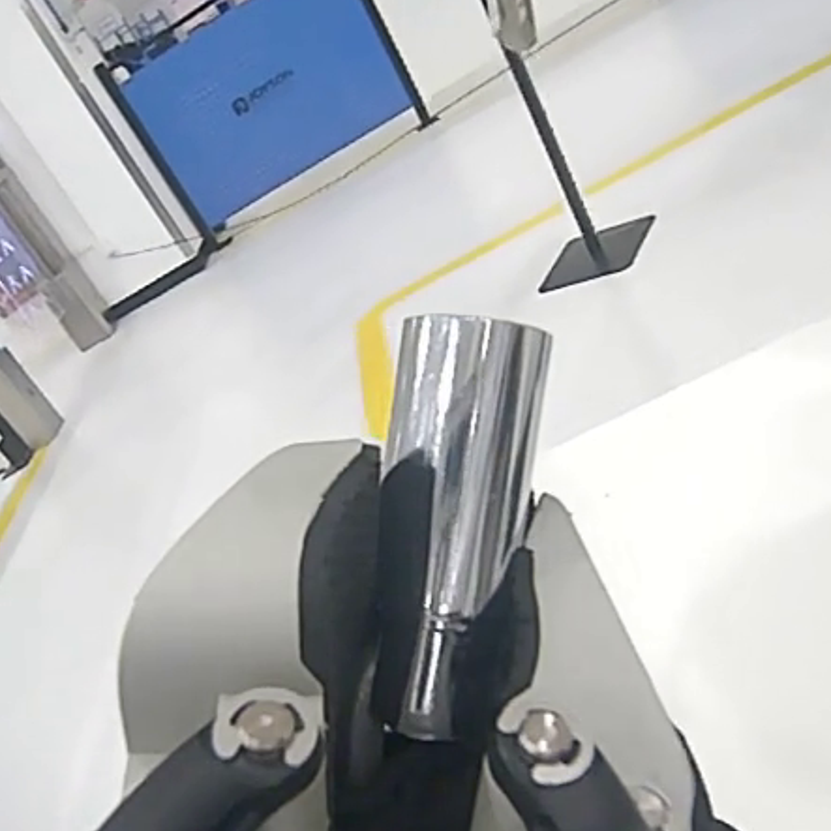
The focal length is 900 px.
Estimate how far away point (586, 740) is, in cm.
9.0
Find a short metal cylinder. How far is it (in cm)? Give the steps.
Position in the image: (454, 505)
Edge pixels: (427, 740), (476, 317)
Apparent size = √((476 - 427)² + (740 - 317)²) = 426 px
Actual size ≈ 5.1 cm
Distance = focal length × actual size / apparent size = 900 × 5.1 / 426 = 10.8 cm
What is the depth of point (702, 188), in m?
2.529
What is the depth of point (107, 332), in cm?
511.1
